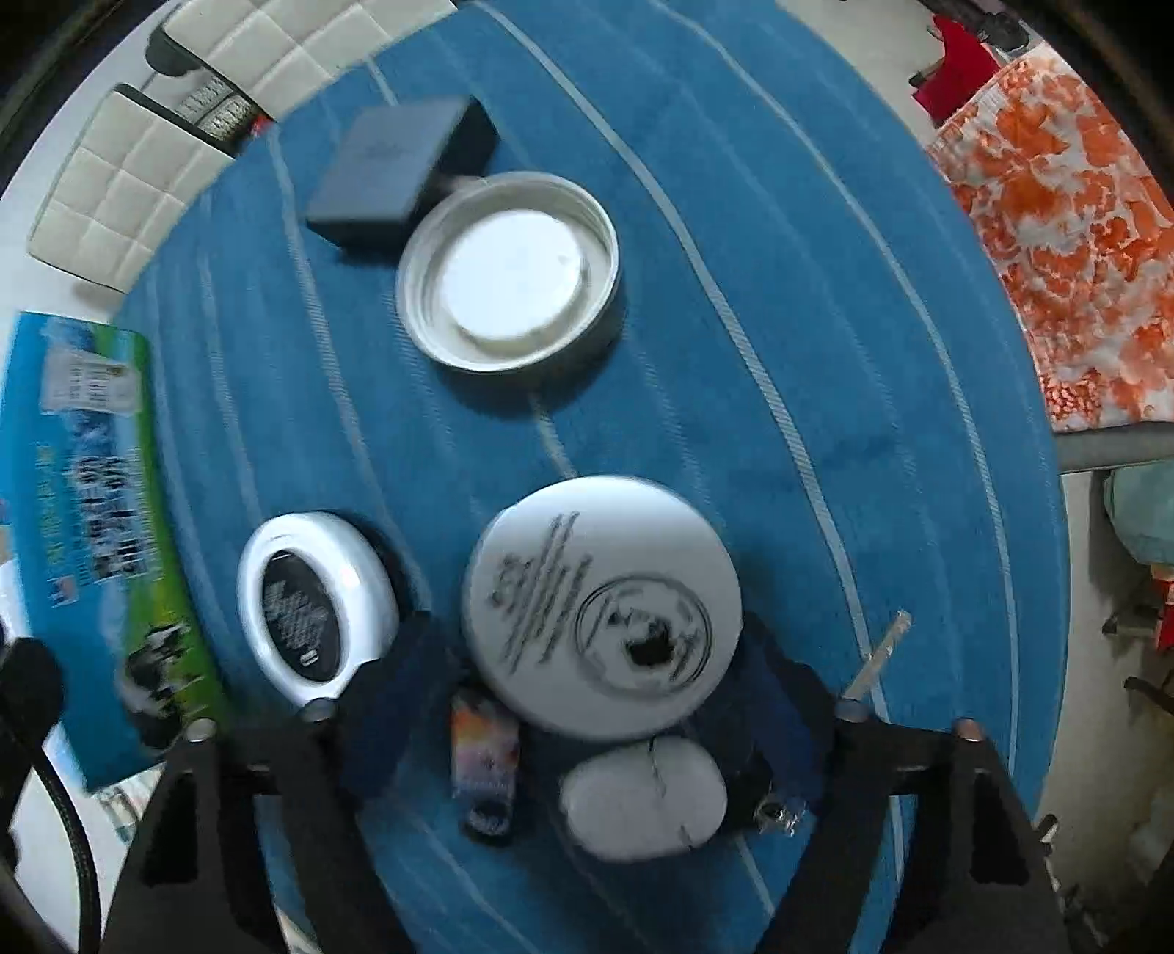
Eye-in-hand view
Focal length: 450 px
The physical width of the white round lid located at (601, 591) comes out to 6.0 cm.
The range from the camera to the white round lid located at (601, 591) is 9.2 cm.
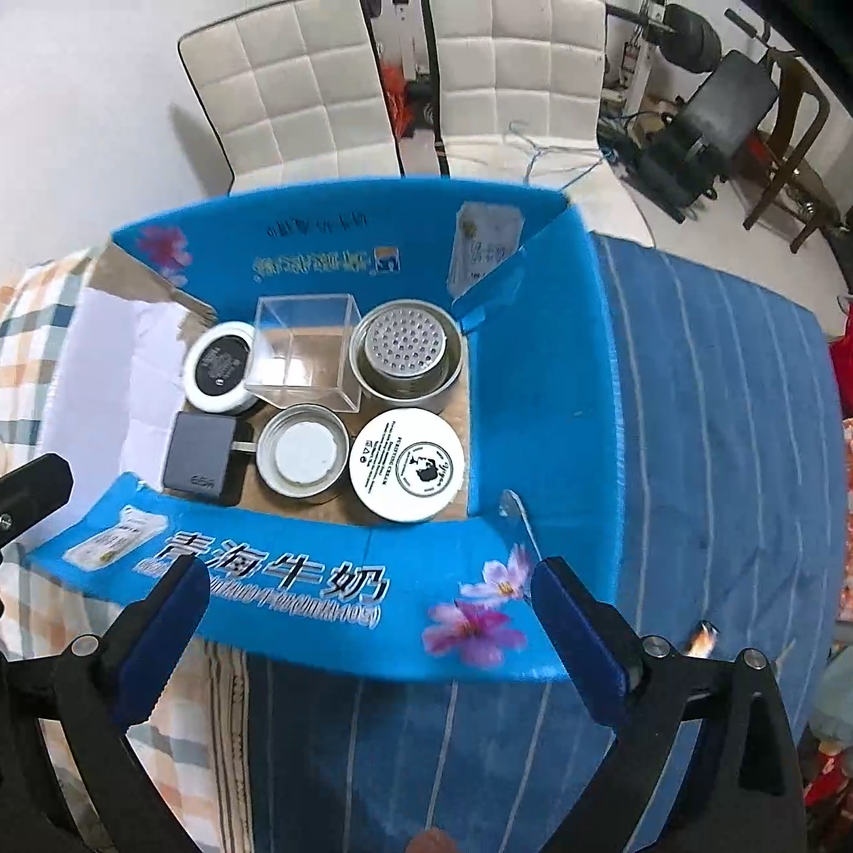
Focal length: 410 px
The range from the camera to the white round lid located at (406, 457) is 22.6 cm.
